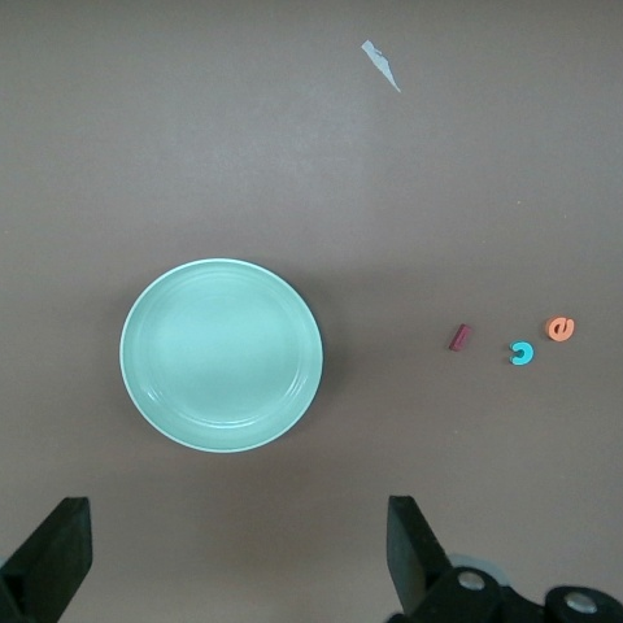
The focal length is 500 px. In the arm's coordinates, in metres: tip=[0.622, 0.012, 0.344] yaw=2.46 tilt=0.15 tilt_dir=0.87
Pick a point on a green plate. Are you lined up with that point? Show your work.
Green plate: at (221, 351)
Spot straight below the gripper: (262, 297)
Error right in the image ≈ -0.043 m
Error up in the image ≈ -0.054 m
Image right, in the arm's axes = (cos(yaw), sin(yaw)) = (cos(2.46), sin(2.46)) = (-0.777, 0.630)
Image up, in the arm's axes = (-sin(yaw), cos(yaw)) = (-0.630, -0.777)
Move = error right × image right + error up × image up = -0.043 × (-0.777, 0.630) + (-0.054) × (-0.630, -0.777) = (0.067, 0.015) m
New position = tip + move = (0.622, 0.012) + (0.067, 0.015) = (0.689, 0.027) m
Distance to move = √(0.067² + 0.015²) = 0.069 m
Lined up (within 0.02 m)? 0.069 ≥ 0.02, so no
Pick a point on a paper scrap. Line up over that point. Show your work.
Paper scrap: at (377, 57)
Spot straight below the gripper: (262, 297)
Error right in the image ≈ 0.110 m
Error up in the image ≈ 0.220 m
Image right, in the arm's axes = (cos(yaw), sin(yaw)) = (cos(2.46), sin(2.46)) = (-0.777, 0.630)
Image up, in the arm's axes = (-sin(yaw), cos(yaw)) = (-0.630, -0.777)
Move = error right × image right + error up × image up = 0.110 × (-0.777, 0.630) + 0.220 × (-0.630, -0.777) = (-0.224, -0.102) m
New position = tip + move = (0.622, 0.012) + (-0.224, -0.102) = (0.398, -0.090) m
Distance to move = √((-0.224)² + (-0.102)²) = 0.246 m
Lined up before moving (within 0.02 m)? 0.246 ≥ 0.02, so no
